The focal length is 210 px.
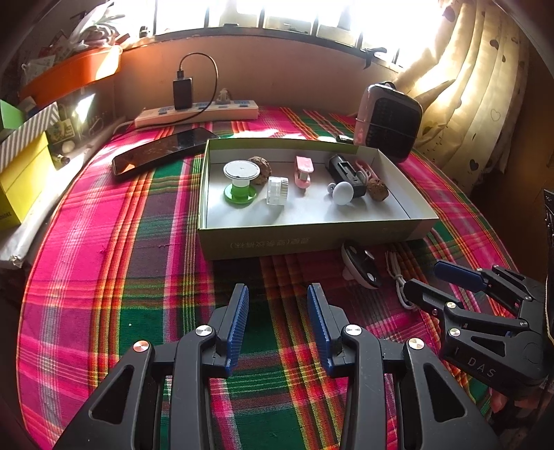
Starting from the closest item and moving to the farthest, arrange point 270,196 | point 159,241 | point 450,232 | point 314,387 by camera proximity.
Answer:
point 314,387 → point 159,241 → point 270,196 → point 450,232

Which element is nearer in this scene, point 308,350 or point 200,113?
point 308,350

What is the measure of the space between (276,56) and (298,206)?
46.2cm

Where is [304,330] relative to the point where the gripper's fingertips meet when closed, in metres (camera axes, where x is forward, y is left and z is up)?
(0.004, -0.019, -0.030)

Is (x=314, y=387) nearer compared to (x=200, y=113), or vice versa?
(x=314, y=387)

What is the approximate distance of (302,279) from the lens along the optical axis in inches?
6.31

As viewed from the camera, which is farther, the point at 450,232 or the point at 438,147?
the point at 438,147

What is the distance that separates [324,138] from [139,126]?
360 mm

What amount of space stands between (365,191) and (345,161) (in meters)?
0.051

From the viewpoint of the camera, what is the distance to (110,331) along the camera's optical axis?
0.351 feet

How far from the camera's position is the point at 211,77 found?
41.2 cm

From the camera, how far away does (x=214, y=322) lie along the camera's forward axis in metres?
0.085

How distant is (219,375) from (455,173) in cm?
103.3

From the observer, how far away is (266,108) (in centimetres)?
45.1

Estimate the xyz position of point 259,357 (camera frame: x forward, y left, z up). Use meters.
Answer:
(0.119, 0.011, -0.077)

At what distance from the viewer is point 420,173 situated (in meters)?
0.345

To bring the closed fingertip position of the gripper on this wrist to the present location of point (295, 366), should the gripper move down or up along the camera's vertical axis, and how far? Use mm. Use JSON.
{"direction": "down", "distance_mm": 49}

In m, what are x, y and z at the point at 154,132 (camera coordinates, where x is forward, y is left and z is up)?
(0.318, 0.229, 0.193)

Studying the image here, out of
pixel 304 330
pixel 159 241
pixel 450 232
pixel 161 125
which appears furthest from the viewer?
pixel 161 125

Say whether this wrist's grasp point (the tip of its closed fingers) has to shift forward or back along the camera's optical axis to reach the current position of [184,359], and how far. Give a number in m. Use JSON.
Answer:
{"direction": "back", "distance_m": 0.070}

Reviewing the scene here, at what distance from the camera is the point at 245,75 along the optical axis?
0.427m

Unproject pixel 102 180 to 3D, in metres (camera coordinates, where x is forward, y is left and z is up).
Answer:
(0.210, 0.236, 0.075)

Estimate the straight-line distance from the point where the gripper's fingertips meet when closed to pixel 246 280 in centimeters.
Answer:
3.2

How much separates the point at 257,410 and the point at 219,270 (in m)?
0.104

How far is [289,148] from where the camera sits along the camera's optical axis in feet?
0.824

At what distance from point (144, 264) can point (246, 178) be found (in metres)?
0.114

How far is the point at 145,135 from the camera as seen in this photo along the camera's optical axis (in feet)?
1.007
